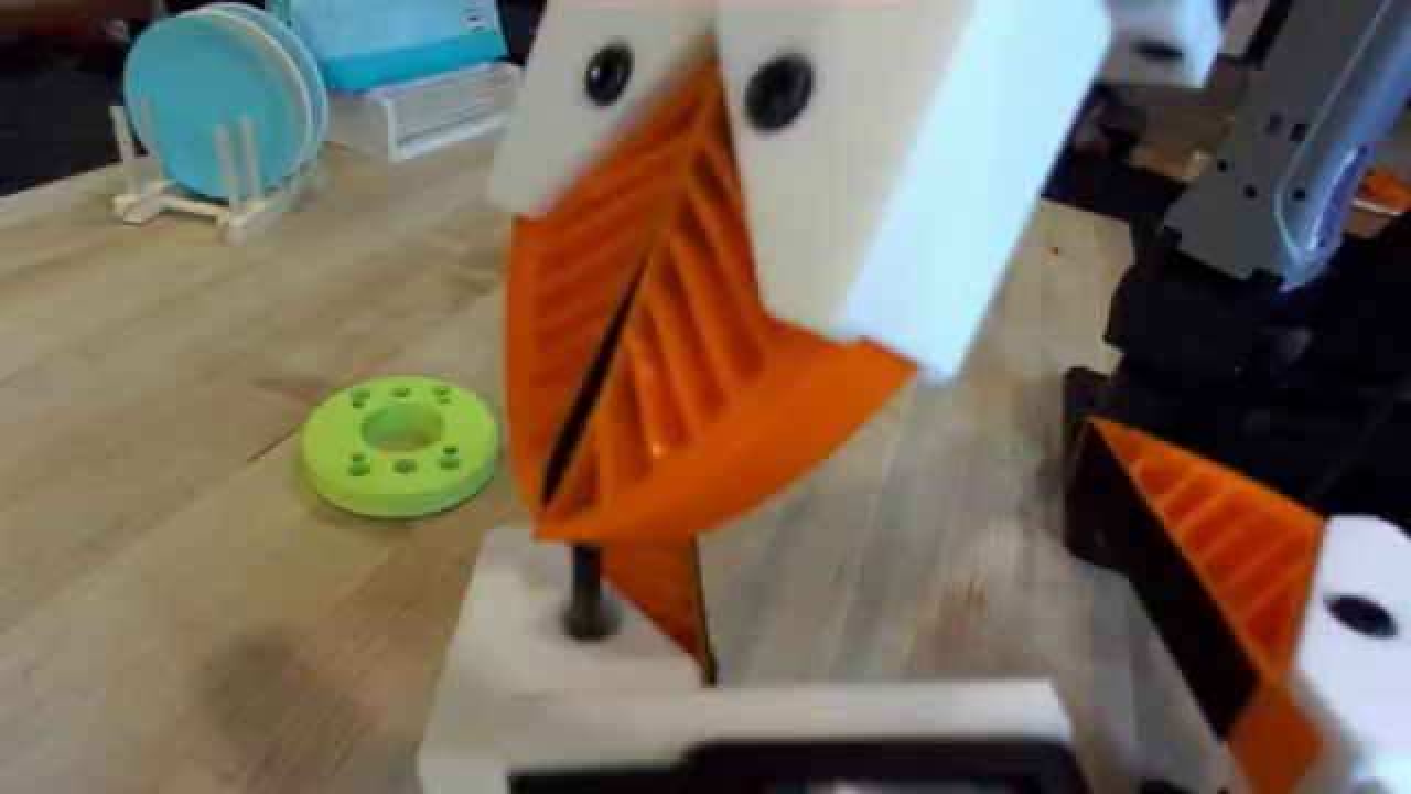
Looking at the picture, what's the actual width of the small dark screw seen at (781, 84)? 11 mm
From where this photo was taken, how far away is the small dark screw seen at (781, 84)? 119 mm
What's the distance from my viewpoint to the white holder seen at (148, 197)? 542 mm
